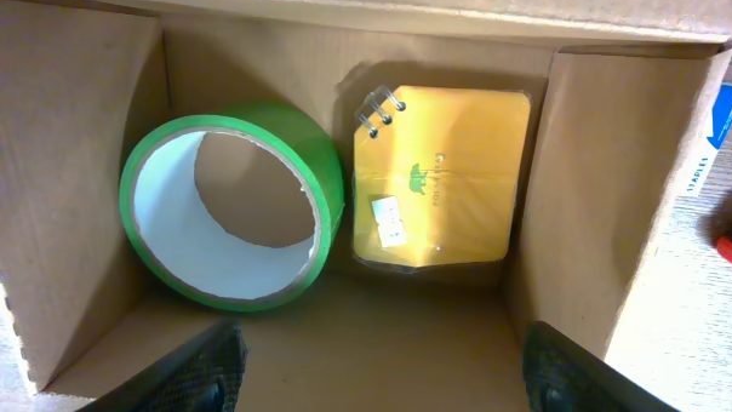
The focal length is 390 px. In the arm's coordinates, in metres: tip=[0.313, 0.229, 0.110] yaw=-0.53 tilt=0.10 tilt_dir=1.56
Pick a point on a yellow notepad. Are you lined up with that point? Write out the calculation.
Yellow notepad: pixel (438, 165)
Spot straight below the gripper: (394, 203)
Offset right in the picture ≈ 0.019 m
Offset up in the picture ≈ 0.016 m
Picture right, in the arm's axes = (cos(yaw), sin(yaw)) = (cos(-0.53), sin(-0.53)) = (0.863, -0.506)
Picture up, in the arm's axes = (-sin(yaw), cos(yaw)) = (0.506, 0.863)
Move = offset right × picture right + offset up × picture up = 0.019 × (0.863, -0.506) + 0.016 × (0.506, 0.863) = (0.024, 0.004) m
Goal = tip + move = (0.313, 0.229) + (0.024, 0.004) = (0.337, 0.233) m
Length of the move = √(0.024² + 0.004²) = 0.024 m
Lined up (within 0.02 m)? 0.024 ≥ 0.02, so no
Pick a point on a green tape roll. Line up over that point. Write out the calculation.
Green tape roll: pixel (235, 274)
Spot straight below the gripper: (394, 203)
Offset right in the picture ≈ -0.078 m
Offset up in the picture ≈ -0.040 m
Picture right, in the arm's axes = (cos(yaw), sin(yaw)) = (cos(-0.53), sin(-0.53)) = (0.863, -0.506)
Picture up, in the arm's axes = (-sin(yaw), cos(yaw)) = (0.506, 0.863)
Move = offset right × picture right + offset up × picture up = -0.078 × (0.863, -0.506) + (-0.040) × (0.506, 0.863) = (-0.088, 0.005) m
Goal = tip + move = (0.313, 0.229) + (-0.088, 0.005) = (0.225, 0.234) m
Length of the move = √((-0.088)² + 0.005²) = 0.088 m
Already lined up (within 0.02 m)? 0.088 ≥ 0.02, so no
